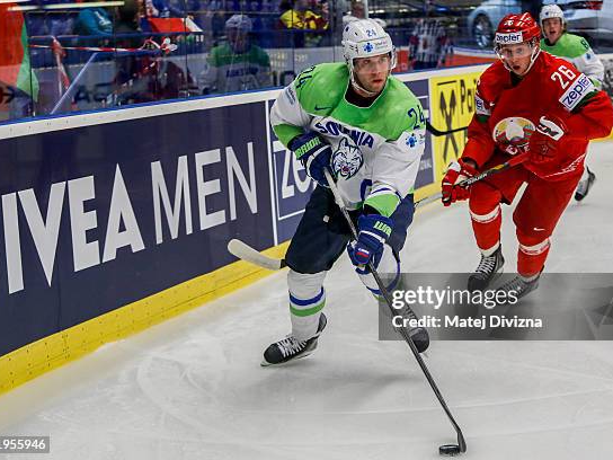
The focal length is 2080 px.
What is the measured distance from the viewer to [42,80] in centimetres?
836

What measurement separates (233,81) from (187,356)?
9.68 ft

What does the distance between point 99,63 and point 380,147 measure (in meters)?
2.57

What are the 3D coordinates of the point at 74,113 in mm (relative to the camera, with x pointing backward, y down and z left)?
(-8161, -458, 909)

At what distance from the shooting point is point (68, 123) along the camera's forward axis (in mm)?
7969

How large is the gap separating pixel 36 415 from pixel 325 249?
1267mm

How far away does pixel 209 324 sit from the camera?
29.5 feet

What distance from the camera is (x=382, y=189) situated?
22.4ft

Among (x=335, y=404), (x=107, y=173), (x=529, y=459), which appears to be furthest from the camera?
(x=107, y=173)

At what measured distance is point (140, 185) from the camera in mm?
8691

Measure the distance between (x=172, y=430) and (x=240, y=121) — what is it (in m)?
3.90

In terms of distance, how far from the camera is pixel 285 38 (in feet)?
40.6

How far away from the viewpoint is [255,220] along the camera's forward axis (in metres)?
10.4

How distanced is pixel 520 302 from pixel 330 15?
14.1ft

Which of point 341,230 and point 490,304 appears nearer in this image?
point 341,230

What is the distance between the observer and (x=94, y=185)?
8.11 meters

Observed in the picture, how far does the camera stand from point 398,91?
7084 mm

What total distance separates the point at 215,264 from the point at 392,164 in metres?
2.92

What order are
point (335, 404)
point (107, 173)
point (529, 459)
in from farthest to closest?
point (107, 173)
point (335, 404)
point (529, 459)

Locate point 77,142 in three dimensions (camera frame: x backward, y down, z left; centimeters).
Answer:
(-803, -34, 89)

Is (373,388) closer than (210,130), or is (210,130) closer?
(373,388)

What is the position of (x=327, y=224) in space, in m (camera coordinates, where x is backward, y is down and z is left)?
(-7.47, -0.02, -0.07)
